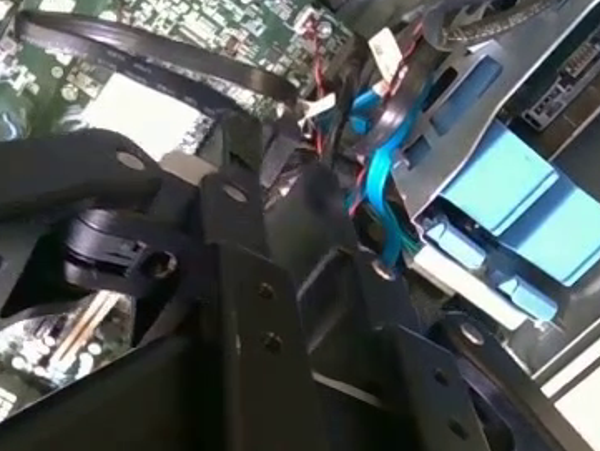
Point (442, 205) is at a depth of 20.8 centimetres.
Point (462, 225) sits 20.7 centimetres from the camera.
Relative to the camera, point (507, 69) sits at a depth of 20.7 centimetres.
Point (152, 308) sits 10.8 centimetres from the camera.
